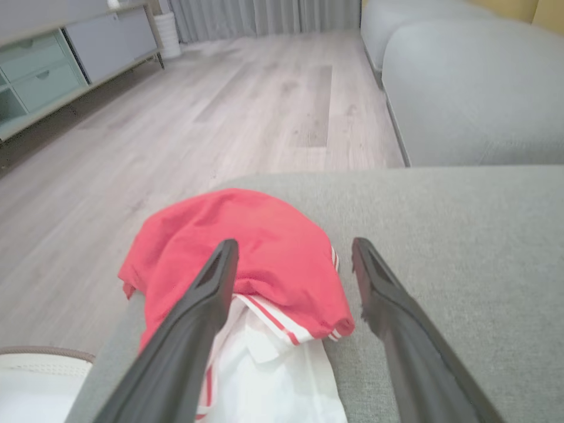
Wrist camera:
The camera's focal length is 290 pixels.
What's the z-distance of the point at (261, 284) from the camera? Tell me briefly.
It's about 212 millimeters away.
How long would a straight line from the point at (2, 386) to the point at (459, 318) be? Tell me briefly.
roughly 749 millimeters
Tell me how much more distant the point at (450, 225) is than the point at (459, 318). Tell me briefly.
About 73 millimeters further away.
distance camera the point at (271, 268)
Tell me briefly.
Depth: 216 millimeters.
